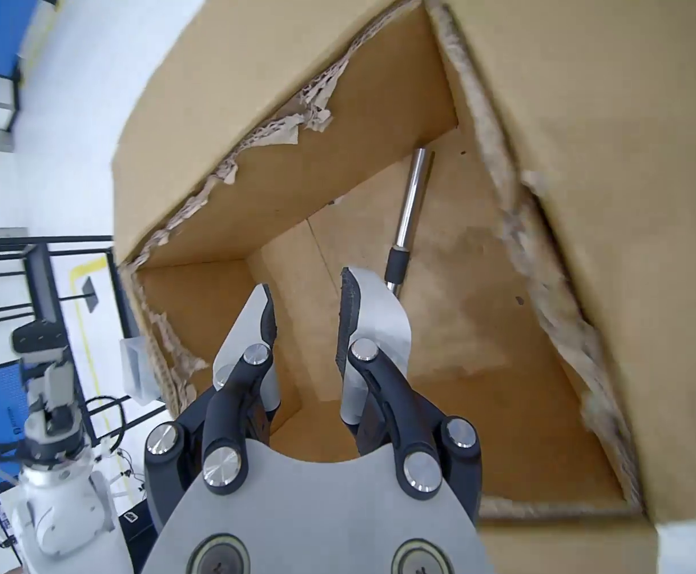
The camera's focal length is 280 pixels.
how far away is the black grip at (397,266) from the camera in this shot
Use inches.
10.5 inches.
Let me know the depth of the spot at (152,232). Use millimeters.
211 millimeters.
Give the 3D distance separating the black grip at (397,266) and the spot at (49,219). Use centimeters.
356.5 centimeters.
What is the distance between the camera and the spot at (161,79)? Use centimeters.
17.8 centimeters.
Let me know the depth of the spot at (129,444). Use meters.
2.051 meters.
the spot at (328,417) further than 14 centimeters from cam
Yes.
